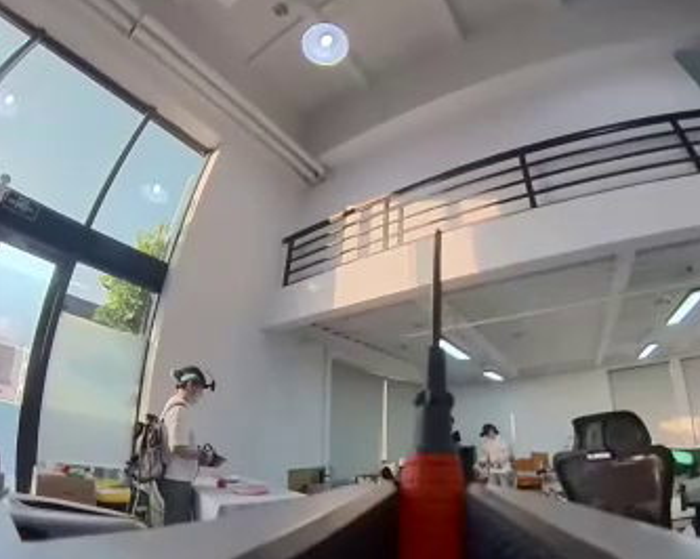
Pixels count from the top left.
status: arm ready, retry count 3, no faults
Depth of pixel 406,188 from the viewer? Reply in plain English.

The scene depth at pixel 406,188 is 3.55 m.

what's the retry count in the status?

The retry count is 3.

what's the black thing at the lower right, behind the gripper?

It's a black office chair with a headrest.

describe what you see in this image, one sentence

A gripper holds an upright tool with a red handle and a thin dark shaft in a bright, high-ceilinged workspace with tall windows, a railed balcony, an office chair and two people in the background.

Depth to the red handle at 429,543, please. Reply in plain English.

Looking through the camera, the red handle at 429,543 is about 0.08 m away.

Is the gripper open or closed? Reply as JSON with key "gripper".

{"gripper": "closed"}

